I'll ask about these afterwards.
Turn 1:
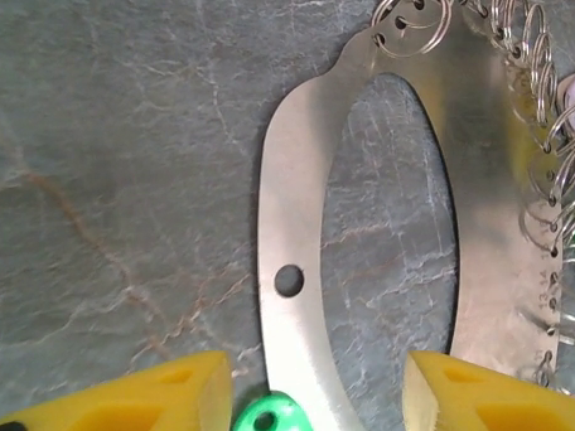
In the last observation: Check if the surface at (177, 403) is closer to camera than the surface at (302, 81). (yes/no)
Yes.

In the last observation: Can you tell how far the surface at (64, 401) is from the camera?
7.4 cm.

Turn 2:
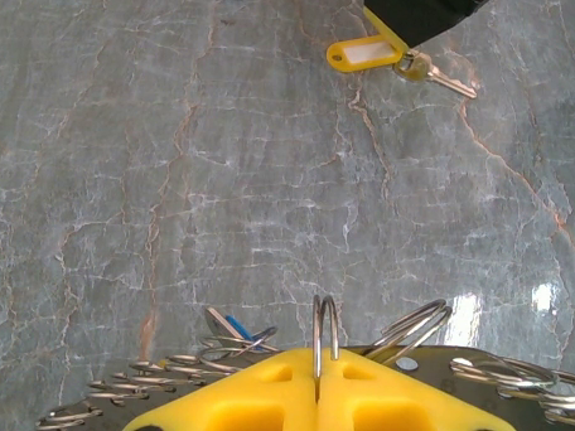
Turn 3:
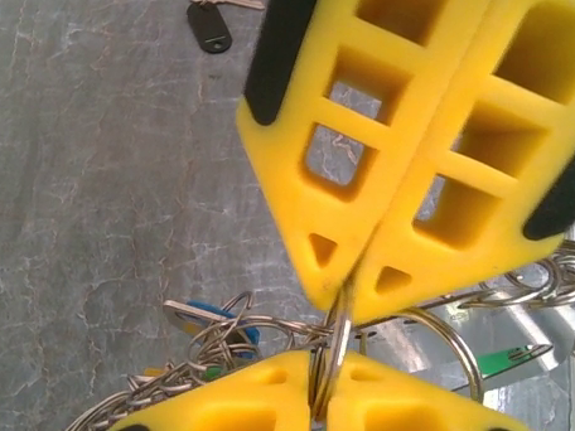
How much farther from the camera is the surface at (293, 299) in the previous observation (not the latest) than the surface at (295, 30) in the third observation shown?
16.0 cm.

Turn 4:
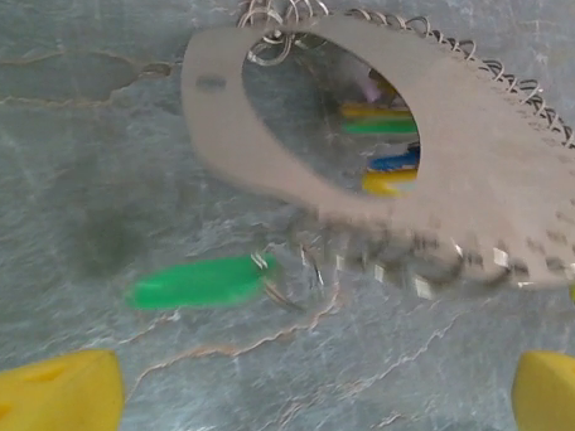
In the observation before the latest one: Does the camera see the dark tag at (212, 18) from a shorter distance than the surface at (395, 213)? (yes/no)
No.

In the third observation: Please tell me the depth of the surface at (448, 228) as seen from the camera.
8.3 cm.

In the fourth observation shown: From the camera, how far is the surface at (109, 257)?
16.2 cm.

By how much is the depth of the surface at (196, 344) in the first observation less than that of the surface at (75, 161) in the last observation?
2.7 cm.

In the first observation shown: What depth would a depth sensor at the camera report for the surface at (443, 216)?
16.0 cm.

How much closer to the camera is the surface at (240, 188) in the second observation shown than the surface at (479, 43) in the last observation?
9.6 cm.

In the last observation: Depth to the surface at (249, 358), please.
19.7 cm.

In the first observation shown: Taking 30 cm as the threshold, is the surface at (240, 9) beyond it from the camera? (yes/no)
No.

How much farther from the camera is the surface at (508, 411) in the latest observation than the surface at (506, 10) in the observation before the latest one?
28.2 cm.

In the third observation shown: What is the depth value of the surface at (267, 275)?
25.9 cm.

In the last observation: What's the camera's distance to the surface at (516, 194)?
11.5 cm.

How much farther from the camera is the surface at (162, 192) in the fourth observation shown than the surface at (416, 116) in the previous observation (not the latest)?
10.9 cm.

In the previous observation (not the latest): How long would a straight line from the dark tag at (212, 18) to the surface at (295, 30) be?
30.0 cm.

